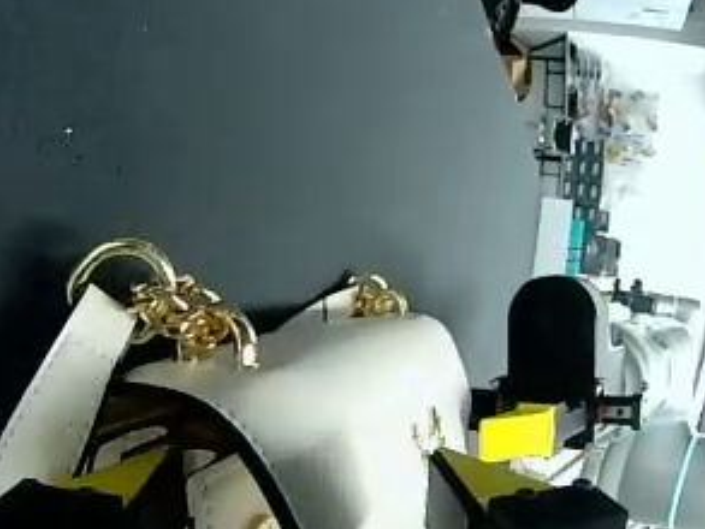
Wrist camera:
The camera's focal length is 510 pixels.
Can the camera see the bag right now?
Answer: yes
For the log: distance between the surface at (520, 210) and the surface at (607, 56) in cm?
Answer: 493.5 cm
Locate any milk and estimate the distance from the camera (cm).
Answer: milk not found
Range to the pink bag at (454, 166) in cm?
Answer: no pink bag visible
